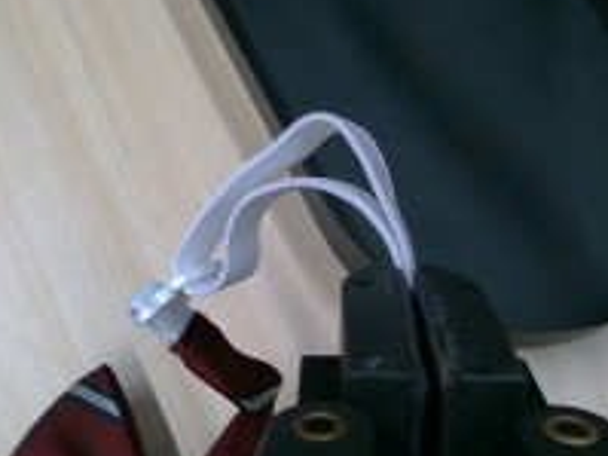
When you look at this picture and think about how far things are from the camera, which would you say is nearer, the spot at (322,417) or the spot at (230,411)?
The spot at (322,417).
Could you figure out which of the spot at (90,328) and the spot at (377,38) is farther away?
The spot at (377,38).
What distance is the spot at (71,292) from the camera at? Use centimeters.
23.0 cm.
Depth estimate for the spot at (181,396), please. Use centimeters.
21.9 cm.
What's the 3D distance the spot at (90,328) to the spot at (322,417)? Use centimeters.
17.3 cm.
Checking: how far is the spot at (32,356) from my camera right now? Use centimeters.
22.3 cm.
